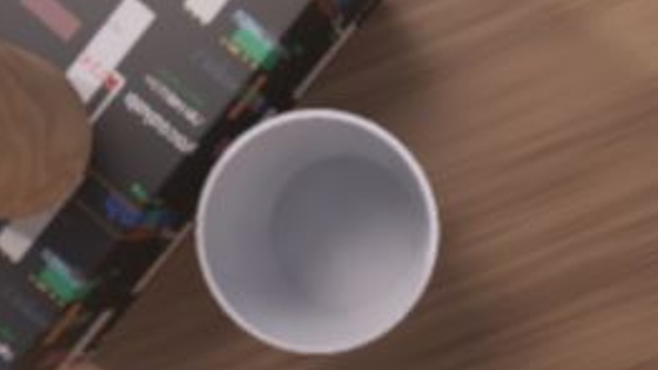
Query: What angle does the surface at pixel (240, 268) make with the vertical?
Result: approx. 5 deg
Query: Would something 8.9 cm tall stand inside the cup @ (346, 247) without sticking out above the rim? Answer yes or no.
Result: no
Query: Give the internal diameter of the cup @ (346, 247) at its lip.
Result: approx. 4.7 cm
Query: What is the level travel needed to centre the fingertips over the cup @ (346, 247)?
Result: approx. 4.3 cm
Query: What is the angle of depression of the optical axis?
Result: approx. 82 deg
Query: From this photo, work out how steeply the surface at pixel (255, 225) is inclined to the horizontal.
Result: approx. 82 deg
